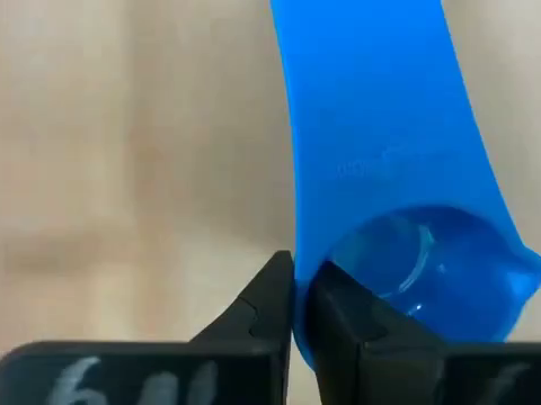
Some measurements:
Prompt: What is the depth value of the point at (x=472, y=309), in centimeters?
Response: 11.1 cm

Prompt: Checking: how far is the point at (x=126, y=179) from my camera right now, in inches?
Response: 4.2 in

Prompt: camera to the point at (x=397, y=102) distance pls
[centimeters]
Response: 9.4 cm

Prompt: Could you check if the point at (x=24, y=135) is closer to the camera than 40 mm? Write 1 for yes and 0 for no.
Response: 0

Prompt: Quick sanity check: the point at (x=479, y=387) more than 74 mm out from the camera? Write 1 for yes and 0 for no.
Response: 0

